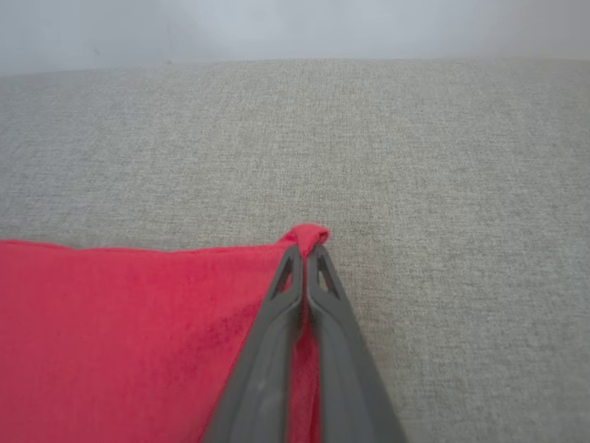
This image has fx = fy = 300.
What is the Euclidean distance between the spot at pixel (404,52) and the spot at pixel (433,87) (cm)? Digits only.
21.7
For my depth test, please say which of the spot at pixel (110,181) and the spot at pixel (463,397) is the farther object.
spot at pixel (110,181)
the spot at pixel (587,394) or the spot at pixel (433,87) nearer to camera
spot at pixel (587,394)
